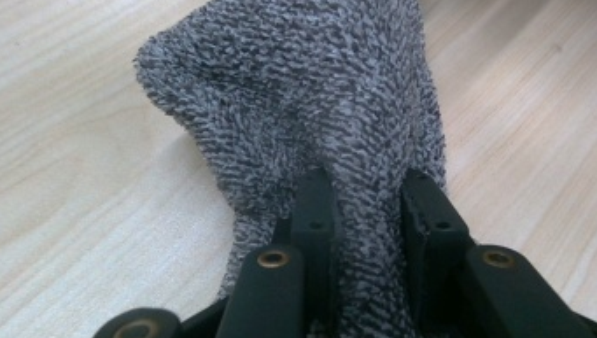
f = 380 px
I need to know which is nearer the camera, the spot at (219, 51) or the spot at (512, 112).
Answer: the spot at (219, 51)
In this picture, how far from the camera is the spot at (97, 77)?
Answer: about 0.157m
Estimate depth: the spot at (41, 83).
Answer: about 0.154m
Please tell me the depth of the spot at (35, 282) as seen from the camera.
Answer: about 0.131m
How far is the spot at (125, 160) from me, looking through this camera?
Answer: about 0.147m
